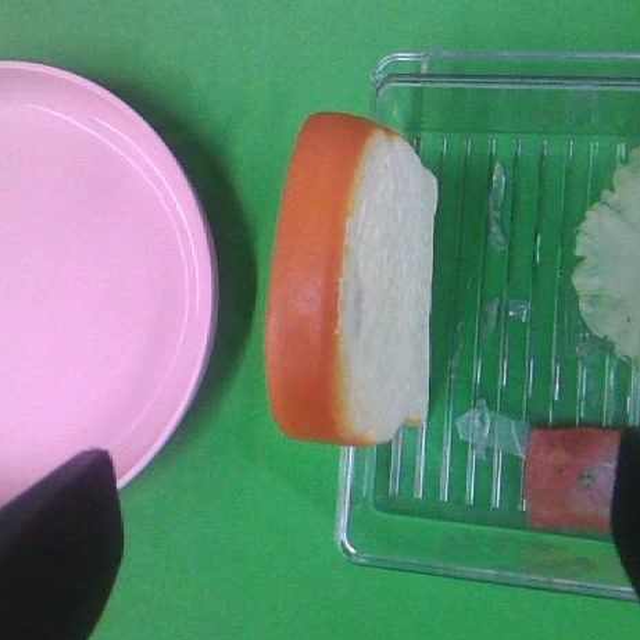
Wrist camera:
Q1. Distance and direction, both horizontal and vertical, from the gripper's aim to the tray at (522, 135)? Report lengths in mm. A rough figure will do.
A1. right: 78 millimetres / up: 34 millimetres

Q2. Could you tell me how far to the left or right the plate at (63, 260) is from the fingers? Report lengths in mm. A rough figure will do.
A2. left: 131 millimetres

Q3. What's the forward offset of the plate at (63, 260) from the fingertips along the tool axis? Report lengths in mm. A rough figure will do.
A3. about 212 millimetres

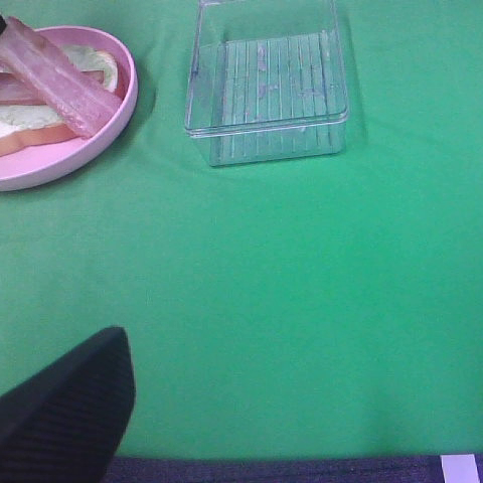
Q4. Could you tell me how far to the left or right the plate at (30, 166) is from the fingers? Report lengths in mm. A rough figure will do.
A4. left: 242 millimetres

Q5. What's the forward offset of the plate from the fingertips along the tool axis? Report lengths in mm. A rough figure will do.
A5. about 338 millimetres

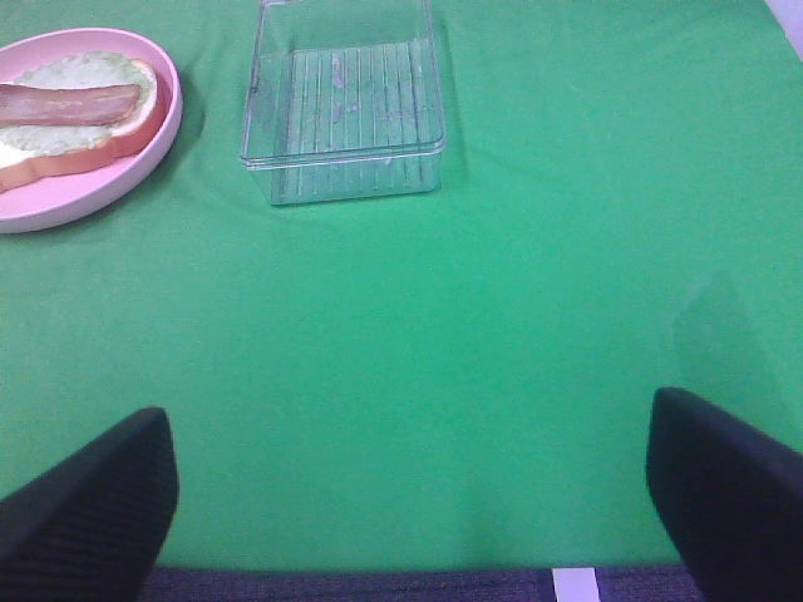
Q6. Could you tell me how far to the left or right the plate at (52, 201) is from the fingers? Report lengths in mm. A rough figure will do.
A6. left: 239 millimetres

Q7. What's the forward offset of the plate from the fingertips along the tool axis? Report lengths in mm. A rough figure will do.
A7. about 339 millimetres

